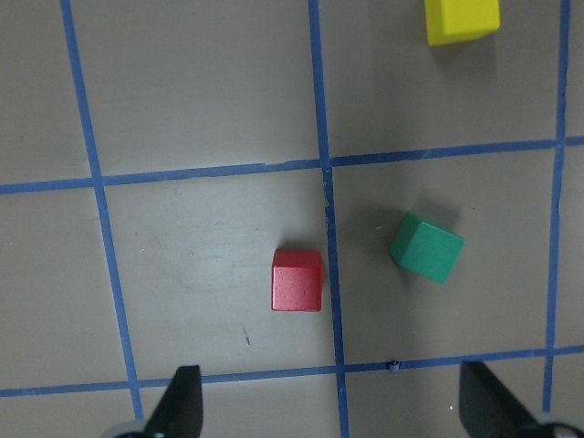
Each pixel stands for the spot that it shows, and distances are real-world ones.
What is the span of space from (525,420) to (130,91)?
424mm

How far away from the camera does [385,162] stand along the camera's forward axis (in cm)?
43.8

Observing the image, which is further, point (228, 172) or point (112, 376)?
point (112, 376)

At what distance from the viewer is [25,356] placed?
483 mm

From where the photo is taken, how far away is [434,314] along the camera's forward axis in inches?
18.66

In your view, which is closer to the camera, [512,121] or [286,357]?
[512,121]

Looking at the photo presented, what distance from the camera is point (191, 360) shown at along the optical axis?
486mm

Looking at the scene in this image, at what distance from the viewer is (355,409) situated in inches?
19.69

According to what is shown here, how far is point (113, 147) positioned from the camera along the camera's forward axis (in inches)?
17.07

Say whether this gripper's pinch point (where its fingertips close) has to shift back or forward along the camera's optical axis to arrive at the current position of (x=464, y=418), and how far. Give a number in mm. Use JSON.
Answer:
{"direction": "back", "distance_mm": 20}

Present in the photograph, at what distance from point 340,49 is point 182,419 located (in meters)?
0.38

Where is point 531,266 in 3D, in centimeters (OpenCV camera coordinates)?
(25.9, 5.1, 46.2)

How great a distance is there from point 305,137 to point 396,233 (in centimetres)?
14.1

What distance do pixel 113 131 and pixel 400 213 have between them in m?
0.31

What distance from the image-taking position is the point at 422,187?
1.454ft

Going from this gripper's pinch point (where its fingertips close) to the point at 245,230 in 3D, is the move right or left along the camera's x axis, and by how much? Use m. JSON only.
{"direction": "left", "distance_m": 0.065}

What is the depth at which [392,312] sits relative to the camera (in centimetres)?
47.4

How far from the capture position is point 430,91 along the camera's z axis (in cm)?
42.3

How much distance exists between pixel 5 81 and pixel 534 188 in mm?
550

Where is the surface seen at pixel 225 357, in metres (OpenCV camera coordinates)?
(-0.079, 0.156, 0.485)

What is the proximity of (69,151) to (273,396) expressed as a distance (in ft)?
1.15

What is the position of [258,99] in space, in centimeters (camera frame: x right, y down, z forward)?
(-3.6, -12.1, 42.4)

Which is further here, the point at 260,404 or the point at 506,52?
the point at 260,404

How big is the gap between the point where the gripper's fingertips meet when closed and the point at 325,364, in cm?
34.5

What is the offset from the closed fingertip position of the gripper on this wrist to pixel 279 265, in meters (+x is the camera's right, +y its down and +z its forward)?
(-0.027, -0.014, 0.250)
